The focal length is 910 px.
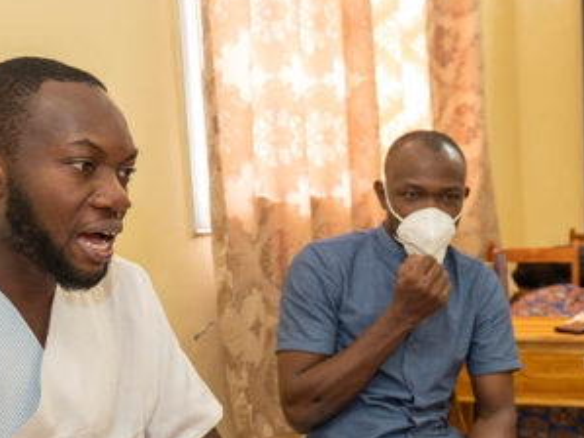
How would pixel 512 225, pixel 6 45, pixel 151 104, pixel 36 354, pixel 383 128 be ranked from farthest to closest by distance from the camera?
1. pixel 512 225
2. pixel 383 128
3. pixel 151 104
4. pixel 6 45
5. pixel 36 354

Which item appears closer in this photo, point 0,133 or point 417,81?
point 0,133

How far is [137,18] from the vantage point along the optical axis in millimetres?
2439

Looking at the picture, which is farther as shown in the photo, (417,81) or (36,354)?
(417,81)

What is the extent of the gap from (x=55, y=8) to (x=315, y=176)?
3.21ft

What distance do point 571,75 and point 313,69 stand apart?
2.52 metres

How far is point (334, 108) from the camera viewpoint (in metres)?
2.92

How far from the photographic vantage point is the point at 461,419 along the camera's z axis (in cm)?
269

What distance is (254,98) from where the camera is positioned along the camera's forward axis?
267 cm

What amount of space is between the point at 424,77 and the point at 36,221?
2.63 meters

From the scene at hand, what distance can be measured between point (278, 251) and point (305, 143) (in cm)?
36

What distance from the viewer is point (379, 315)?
83.7 inches

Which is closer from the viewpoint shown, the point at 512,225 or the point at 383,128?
the point at 383,128

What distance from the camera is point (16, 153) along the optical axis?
1325 millimetres

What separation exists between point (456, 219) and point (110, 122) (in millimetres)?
1086

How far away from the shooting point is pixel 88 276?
1367mm

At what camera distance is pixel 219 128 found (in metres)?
2.53

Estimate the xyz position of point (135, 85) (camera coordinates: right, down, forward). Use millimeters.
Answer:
(-383, -333, 2417)

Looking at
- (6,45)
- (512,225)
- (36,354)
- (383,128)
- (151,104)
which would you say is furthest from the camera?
(512,225)

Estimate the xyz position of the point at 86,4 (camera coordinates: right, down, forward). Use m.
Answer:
(-0.47, -0.50, 2.28)

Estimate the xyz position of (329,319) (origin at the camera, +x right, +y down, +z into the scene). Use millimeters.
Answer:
(88, 234, 2130)

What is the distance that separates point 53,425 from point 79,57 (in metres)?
1.16

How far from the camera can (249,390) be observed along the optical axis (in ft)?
8.47
